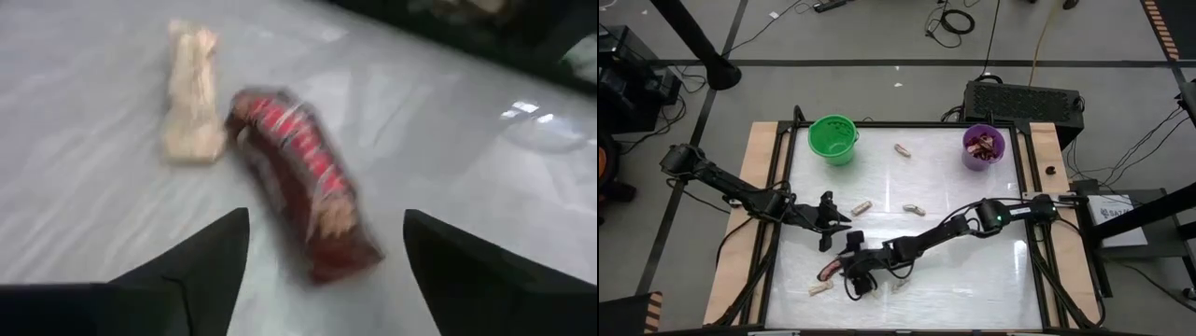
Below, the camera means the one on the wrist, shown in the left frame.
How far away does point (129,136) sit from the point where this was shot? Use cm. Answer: approximately 12.5 centimetres
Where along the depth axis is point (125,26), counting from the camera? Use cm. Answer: approximately 16.6 centimetres
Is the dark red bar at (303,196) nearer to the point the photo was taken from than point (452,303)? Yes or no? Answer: no
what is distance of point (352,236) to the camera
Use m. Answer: approximately 0.106 metres
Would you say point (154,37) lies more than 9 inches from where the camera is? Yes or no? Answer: no
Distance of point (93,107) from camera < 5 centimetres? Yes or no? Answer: no
